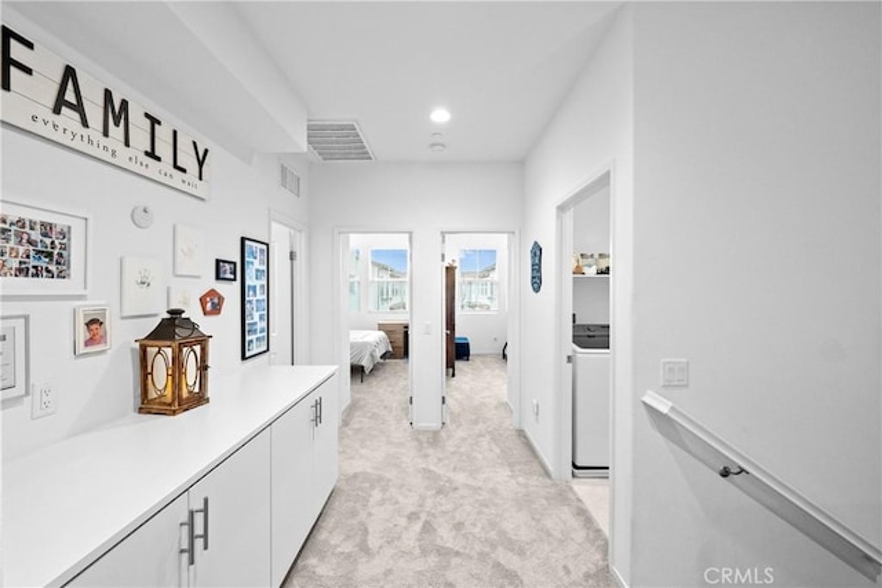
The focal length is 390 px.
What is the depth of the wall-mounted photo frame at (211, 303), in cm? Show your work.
Edge pixels: (211, 288), (211, 316)
Actual span ≈ 16.2 cm
Span in pixels = 316 - 288 = 28 px
Distance from the camera = focal length * actual span / span in pixels = 390 * 16.2 / 28 = 225.6 cm
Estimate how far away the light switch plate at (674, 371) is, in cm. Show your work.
Edge pixels: (674, 358), (674, 388)
Actual span ≈ 12.6 cm
Span in pixels = 388 - 358 = 30 px
Distance from the camera = focal length * actual span / span in pixels = 390 * 12.6 / 30 = 163.8 cm
